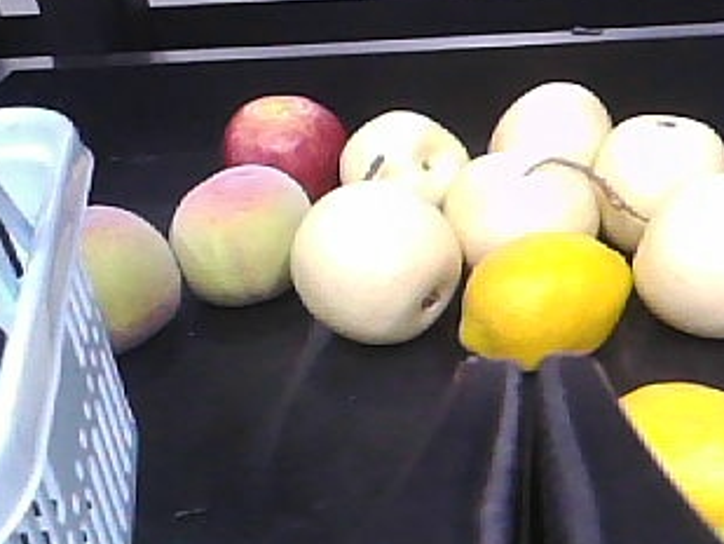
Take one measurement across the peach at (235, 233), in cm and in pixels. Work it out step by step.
True span ≈ 7.9 cm
Opposite edges: (217, 302), (254, 164)
Apparent span = √((254 − 217)² + (302 − 164)²) = 143 px
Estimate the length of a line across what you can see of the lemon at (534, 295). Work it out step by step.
True span ≈ 7.4 cm
Opposite edges: (471, 275), (616, 321)
Apparent span = √((616 − 471)² + (321 − 275)²) = 152 px
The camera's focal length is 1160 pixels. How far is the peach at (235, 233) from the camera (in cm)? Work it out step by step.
Distance from the camera = focal length × true span / apparent span = 1160 × 7.9 / 143 = 64.1 cm
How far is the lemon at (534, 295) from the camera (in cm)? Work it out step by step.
Distance from the camera = focal length × true span / apparent span = 1160 × 7.4 / 152 = 56.5 cm
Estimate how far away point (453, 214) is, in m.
0.614
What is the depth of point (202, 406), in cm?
56.6
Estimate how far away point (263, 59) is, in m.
0.796
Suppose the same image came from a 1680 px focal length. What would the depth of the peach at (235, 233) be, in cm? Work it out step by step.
Distance from the camera = focal length × true span / apparent span = 1680 × 7.9 / 143 = 92.8 cm
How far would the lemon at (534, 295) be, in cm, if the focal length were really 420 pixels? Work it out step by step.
Distance from the camera = focal length × true span / apparent span = 420 × 7.4 / 152 = 20.4 cm
